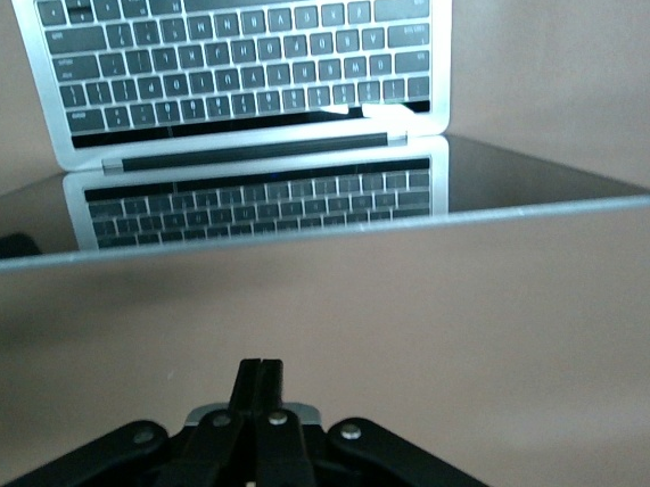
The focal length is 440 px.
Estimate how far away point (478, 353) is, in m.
0.419
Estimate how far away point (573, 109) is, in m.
0.347
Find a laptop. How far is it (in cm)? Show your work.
Position in the image: (219, 74)
Edges: (40, 95), (449, 95)
Span in pixels = 449 − 40 = 409 px
Actual span ≈ 30.4 cm
Depth = focal length × actual span ÷ span in pixels = 440 × 30.4 ÷ 409 = 32.7 cm
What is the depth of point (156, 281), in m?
0.378
